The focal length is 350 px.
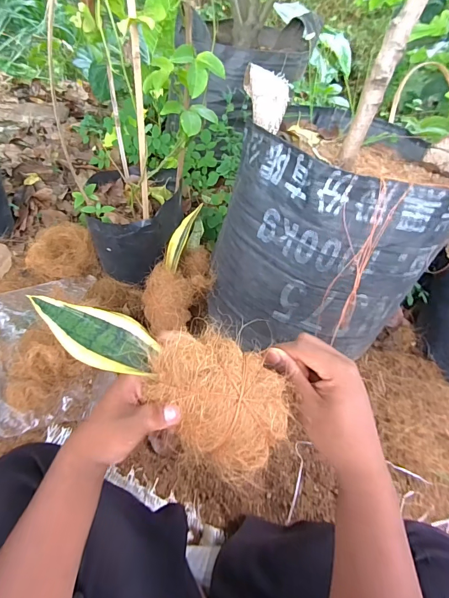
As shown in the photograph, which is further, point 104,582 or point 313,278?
point 313,278

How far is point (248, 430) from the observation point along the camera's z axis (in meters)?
0.30

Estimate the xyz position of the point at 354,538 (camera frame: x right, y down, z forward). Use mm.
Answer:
(106, 202, 368)

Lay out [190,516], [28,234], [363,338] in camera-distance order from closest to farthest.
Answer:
[190,516] → [363,338] → [28,234]

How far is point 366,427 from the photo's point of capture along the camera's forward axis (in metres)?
0.37

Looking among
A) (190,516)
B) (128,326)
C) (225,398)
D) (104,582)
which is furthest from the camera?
(190,516)

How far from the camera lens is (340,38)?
48.27 inches

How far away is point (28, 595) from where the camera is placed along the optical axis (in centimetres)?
31.0

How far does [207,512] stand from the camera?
2.072 feet

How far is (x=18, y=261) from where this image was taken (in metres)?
0.82

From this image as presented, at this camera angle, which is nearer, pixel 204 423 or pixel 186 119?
pixel 204 423

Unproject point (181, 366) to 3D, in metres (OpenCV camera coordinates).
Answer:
(-0.037, 0.049, 0.289)

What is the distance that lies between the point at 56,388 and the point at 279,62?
3.155ft

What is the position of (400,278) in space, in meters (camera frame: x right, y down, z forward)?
(0.267, -0.042, 0.607)

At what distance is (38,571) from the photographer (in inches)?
12.42

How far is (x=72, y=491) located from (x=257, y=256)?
0.43 meters

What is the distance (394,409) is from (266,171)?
483mm

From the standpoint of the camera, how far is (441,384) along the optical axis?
30.54 inches

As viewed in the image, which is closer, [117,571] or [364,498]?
[364,498]

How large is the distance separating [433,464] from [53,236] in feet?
2.77

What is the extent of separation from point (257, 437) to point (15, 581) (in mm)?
233

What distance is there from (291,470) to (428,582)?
23.4cm

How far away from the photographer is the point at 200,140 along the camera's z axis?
935 mm
